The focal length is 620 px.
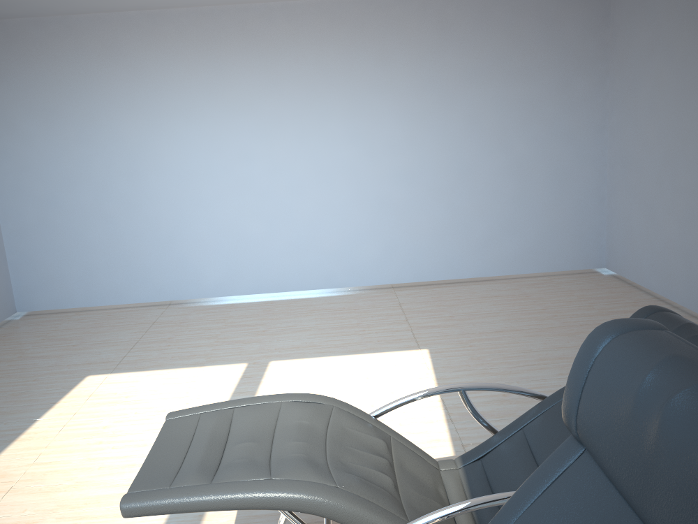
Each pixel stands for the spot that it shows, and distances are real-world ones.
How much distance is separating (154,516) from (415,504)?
1439 mm

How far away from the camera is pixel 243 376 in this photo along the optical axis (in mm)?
4481

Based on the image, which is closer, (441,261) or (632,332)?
(632,332)

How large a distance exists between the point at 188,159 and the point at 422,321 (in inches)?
113

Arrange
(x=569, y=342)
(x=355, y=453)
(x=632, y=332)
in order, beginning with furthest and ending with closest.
(x=569, y=342), (x=355, y=453), (x=632, y=332)

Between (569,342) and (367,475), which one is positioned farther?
(569,342)

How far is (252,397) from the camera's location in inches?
94.4

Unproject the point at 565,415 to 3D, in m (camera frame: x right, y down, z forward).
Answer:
(0.49, 0.35, 1.41)

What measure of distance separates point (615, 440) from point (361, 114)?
17.6 ft

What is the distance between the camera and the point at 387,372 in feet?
14.4

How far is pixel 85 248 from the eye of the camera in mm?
6414

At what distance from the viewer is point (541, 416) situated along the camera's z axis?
2400 mm

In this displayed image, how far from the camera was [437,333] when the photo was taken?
16.8 feet

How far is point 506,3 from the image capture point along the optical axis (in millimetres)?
6085

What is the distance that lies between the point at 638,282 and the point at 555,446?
4.28 m

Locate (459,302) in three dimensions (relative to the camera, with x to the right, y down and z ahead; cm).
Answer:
(106, 39, 595)

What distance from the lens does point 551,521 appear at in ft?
4.35

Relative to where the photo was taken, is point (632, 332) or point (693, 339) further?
point (693, 339)

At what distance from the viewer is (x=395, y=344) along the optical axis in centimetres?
494

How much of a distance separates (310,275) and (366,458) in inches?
176

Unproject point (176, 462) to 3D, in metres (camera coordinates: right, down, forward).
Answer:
(-0.56, 0.66, 2.03)

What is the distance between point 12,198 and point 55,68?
1385 millimetres

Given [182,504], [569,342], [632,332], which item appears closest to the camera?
[632,332]
